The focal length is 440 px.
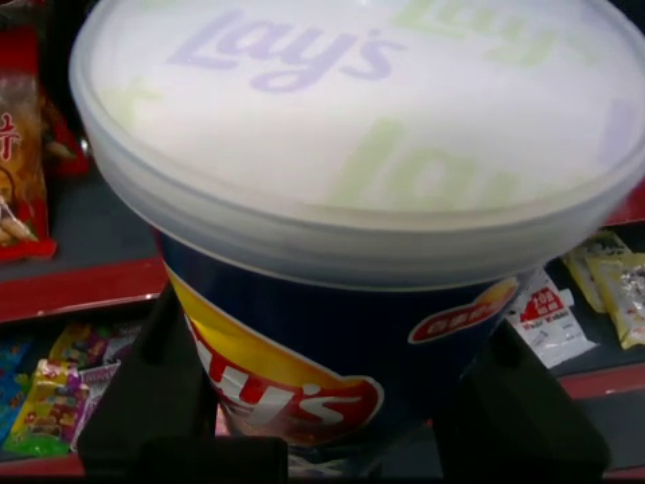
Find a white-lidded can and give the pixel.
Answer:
(370,202)

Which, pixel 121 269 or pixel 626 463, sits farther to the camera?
pixel 626 463

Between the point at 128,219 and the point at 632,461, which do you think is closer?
the point at 128,219

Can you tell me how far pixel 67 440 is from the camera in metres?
0.67

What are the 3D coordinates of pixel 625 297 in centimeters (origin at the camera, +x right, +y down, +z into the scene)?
(52.8, 9.9, 80.4)

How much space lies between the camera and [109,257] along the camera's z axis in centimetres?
39.9

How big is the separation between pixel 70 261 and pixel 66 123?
0.739ft

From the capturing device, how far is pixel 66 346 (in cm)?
79.5

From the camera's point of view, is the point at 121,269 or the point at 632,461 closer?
the point at 121,269

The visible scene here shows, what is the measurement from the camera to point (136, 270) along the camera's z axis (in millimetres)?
395

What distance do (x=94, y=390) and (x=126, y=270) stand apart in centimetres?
43.1

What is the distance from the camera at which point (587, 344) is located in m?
0.76

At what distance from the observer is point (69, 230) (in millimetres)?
435

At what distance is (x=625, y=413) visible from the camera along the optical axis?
1.08 meters

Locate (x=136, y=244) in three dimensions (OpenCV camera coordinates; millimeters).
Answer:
(-179, 3, 409)

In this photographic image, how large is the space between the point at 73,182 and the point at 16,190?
0.306 ft

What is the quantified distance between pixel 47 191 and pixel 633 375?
2.998ft

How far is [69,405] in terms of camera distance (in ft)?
2.33
